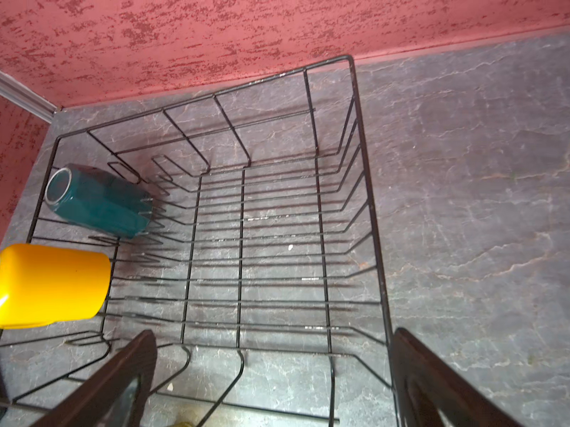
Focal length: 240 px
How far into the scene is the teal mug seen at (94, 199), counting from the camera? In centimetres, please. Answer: Roughly 30.7 centimetres from the viewpoint.
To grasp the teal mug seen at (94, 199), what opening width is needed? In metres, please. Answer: Approximately 0.075 metres.
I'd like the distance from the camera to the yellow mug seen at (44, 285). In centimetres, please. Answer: Looks like 25.6 centimetres.
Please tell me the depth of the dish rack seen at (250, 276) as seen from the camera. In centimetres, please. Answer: About 33.7 centimetres.
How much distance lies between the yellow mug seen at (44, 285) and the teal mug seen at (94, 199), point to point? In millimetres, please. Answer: About 103 millimetres, straight-line.
